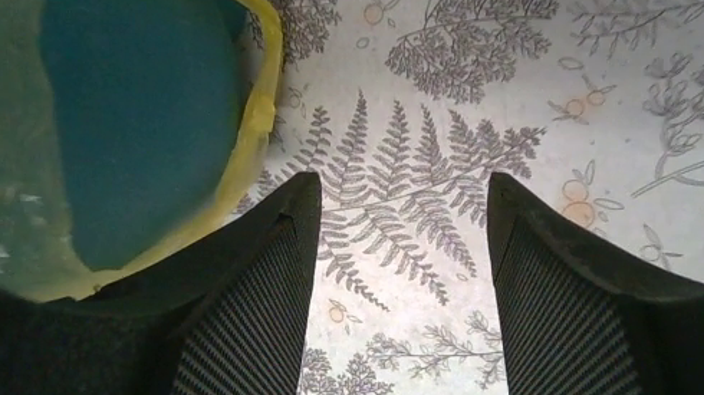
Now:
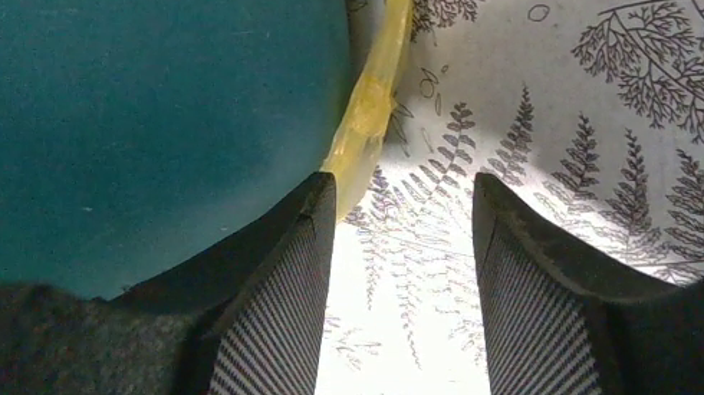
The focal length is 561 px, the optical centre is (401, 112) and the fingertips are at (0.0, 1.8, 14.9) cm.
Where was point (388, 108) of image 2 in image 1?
[273, 114]
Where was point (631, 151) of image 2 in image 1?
[425, 116]
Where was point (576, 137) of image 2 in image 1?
[394, 114]
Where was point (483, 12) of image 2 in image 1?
[328, 46]
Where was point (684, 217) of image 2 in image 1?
[458, 147]
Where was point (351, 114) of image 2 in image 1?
[248, 119]
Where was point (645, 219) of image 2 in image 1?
[438, 154]
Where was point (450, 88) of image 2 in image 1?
[310, 98]
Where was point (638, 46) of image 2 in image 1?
[421, 55]
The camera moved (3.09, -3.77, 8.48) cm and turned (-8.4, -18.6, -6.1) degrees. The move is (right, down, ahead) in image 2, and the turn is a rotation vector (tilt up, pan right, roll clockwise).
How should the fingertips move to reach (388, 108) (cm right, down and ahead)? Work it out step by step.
In image 1: (273, 114)
Lens distortion: small
With the camera's turn undone = (273, 114) rotated by (8.4, 18.6, 6.1) degrees = (462, 28)
Parallax in y = 28 - 108 = -80 px
Pixels from centre = 28 - 112 = -84 px
Depth = (focal length * move down - pixels from centre * move ahead) / parallax = (561 * (-3.77) - (-84) * 8.48) / (-80) = (-2114.97 - (-712.32)) / (-80) = -1402.65 / (-80) = 17.5 cm
Right of the camera = (x - centre x) * depth / focal length = (388 - 401) * 17.5 / 561 = -0.4 cm
Down from the camera = (y - centre y) * depth / focal length = (108 - 112) * 17.5 / 561 = -0.1 cm
From the fingertips = (right, down, depth) - fingertips = (-0.4, -0.1, 17.5) - (0.0, 1.8, 14.9) = (-0.4, -1.9, 2.6) cm
Between the fingers? no
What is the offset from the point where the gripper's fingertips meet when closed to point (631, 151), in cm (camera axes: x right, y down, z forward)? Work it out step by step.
In image 1: (425, 116)
Lens distortion: small
With the camera's turn undone = (425, 116) rotated by (8.4, 18.6, 6.1) degrees = (622, 43)
Parallax in y = 43 - 151 = -108 px
Pixels from centre = 43 - 112 = -69 px
Depth = (focal length * move down - pixels from centre * move ahead) / parallax = (561 * (-3.77) - (-69) * 8.48) / (-108) = (-2114.97 - (-585.12)) / (-108) = -1529.85 / (-108) = 14.2 cm
Right of the camera = (x - centre x) * depth / focal length = (631 - 401) * 14.2 / 561 = 5.8 cm
Down from the camera = (y - centre y) * depth / focal length = (151 - 112) * 14.2 / 561 = 1.0 cm
From the fingertips = (right, down, depth) - fingertips = (5.8, 1.0, 14.2) - (0.0, 1.8, 14.9) = (5.8, -0.8, -0.7) cm
Between the fingers? no
